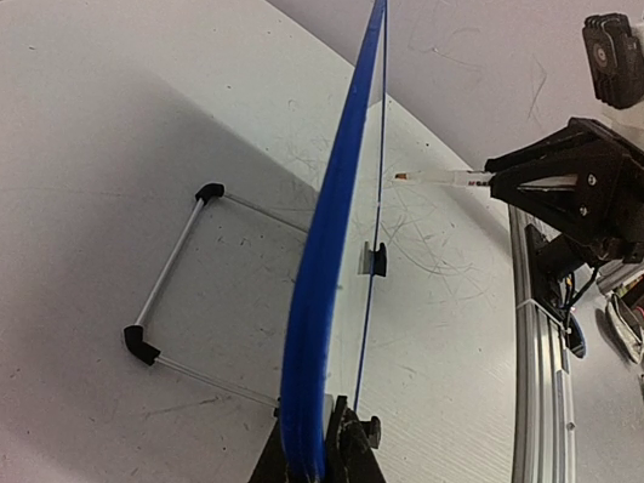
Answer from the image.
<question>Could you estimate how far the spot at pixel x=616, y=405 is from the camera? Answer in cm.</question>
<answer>approximately 52.7cm</answer>
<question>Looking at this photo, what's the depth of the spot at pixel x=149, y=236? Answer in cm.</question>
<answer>approximately 26.9cm</answer>
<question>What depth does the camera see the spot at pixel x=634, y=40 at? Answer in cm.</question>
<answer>approximately 16.3cm</answer>
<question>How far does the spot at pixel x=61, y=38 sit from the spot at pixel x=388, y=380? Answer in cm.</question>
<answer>approximately 43.9cm</answer>
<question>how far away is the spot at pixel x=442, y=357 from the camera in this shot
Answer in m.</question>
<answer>approximately 0.365m</answer>
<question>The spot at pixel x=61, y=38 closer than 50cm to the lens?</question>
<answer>yes</answer>
